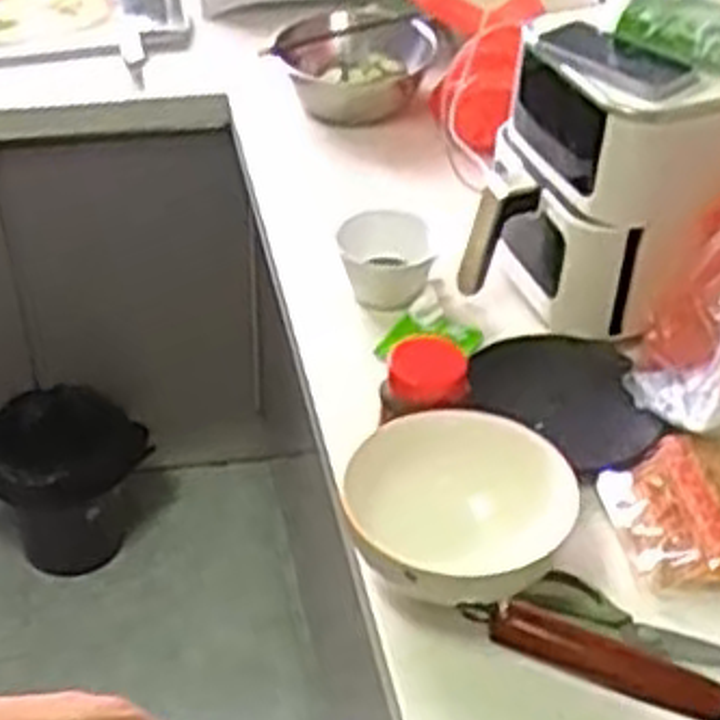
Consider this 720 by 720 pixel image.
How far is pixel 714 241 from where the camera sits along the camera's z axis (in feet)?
4.227

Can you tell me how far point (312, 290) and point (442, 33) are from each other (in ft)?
1.508

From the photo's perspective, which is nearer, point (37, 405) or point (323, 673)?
point (323, 673)

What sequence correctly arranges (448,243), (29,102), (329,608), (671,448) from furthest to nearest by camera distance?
(329,608), (29,102), (448,243), (671,448)

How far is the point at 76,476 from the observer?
210.5cm

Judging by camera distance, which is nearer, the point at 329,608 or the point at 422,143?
the point at 422,143

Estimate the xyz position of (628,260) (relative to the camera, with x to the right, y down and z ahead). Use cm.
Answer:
(27.3, -9.9, 132.2)

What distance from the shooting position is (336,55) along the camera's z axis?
1818 millimetres

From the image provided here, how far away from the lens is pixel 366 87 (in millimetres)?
1776

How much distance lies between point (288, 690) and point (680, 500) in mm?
933

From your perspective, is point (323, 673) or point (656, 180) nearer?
point (656, 180)

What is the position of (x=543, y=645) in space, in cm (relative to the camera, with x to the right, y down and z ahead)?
(12.3, 19.1, 83.6)

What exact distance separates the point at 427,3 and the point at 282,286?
0.515 metres

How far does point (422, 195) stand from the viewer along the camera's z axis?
6.227 feet

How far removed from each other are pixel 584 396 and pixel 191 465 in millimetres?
1226

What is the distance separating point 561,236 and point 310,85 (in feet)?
1.873

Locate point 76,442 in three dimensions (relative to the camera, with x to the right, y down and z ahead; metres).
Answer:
(-0.474, 0.137, 2.079)

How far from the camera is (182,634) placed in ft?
7.511

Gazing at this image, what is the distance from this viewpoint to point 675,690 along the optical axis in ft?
2.737

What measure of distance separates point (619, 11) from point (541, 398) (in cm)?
41.4

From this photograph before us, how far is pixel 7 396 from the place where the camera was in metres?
2.213

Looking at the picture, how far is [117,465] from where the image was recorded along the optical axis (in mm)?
2123

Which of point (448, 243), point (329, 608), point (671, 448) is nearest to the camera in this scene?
point (671, 448)
